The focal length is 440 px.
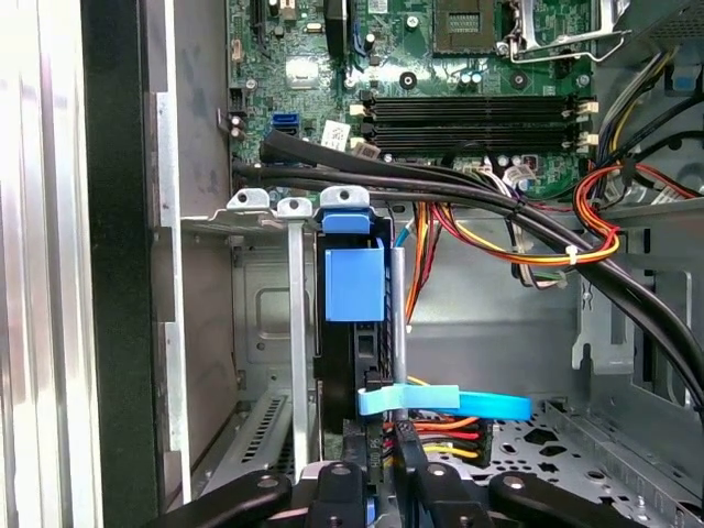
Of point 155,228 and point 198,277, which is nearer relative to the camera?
point 155,228

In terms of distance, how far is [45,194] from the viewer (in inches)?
12.25

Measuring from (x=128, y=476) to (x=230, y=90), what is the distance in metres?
0.234

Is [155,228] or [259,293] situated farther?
[259,293]

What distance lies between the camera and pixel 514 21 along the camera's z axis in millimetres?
289

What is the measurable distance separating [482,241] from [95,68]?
0.181 m

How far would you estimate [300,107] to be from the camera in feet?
0.952

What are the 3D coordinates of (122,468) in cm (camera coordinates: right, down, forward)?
(-7.5, 6.5, 14.0)

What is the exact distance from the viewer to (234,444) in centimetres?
22.0

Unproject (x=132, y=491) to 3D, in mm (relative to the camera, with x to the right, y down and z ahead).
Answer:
(-72, 73, 141)

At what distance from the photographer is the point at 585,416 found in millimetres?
299

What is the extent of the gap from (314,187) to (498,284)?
0.528ft

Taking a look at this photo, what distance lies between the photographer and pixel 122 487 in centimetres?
14.1

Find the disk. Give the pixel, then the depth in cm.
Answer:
[354,331], 16.0 cm

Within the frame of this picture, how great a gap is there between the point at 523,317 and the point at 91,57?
0.292m

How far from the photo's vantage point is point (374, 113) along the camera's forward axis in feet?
0.933

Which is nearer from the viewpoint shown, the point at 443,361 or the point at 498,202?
the point at 498,202

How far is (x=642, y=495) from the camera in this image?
0.653 feet
